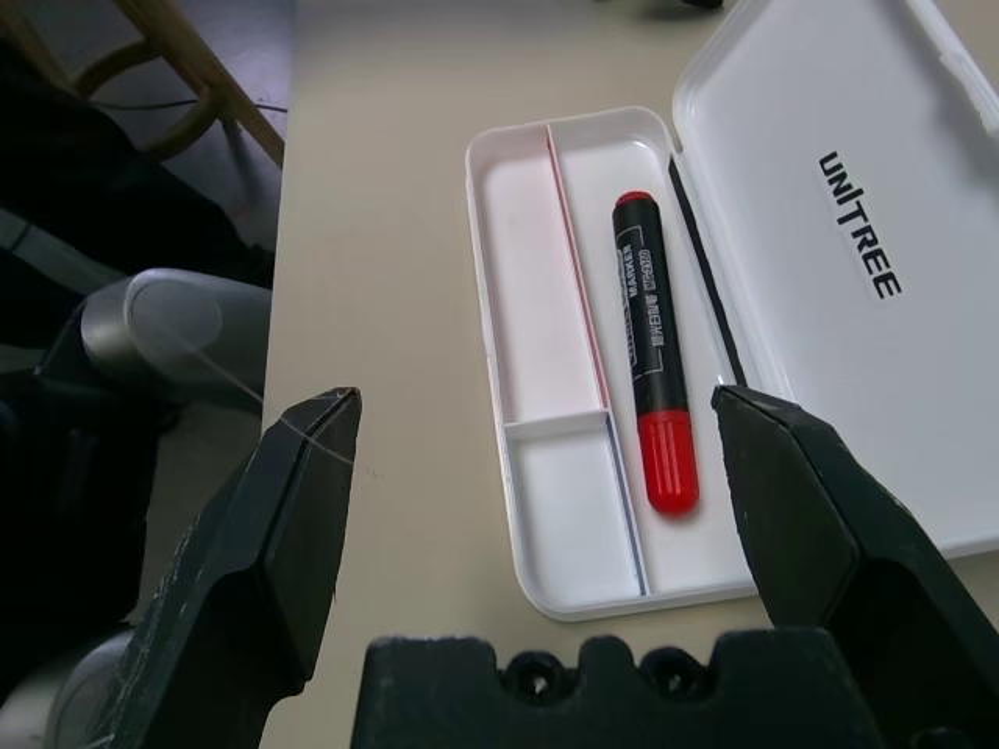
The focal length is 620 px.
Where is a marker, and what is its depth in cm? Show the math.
Location: (650, 320)
Endpoints: (630, 356), (680, 350)
Size in pixels = sqrt((680 - 630)**2 + (356 - 350)**2) = 50 px
Real size ~ 1.7 cm
Depth = focal length * real size / size in pixels = 620 * 1.7 / 50 = 21.1 cm
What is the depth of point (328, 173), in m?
0.284
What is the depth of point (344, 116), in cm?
29.8
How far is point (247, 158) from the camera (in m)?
1.217
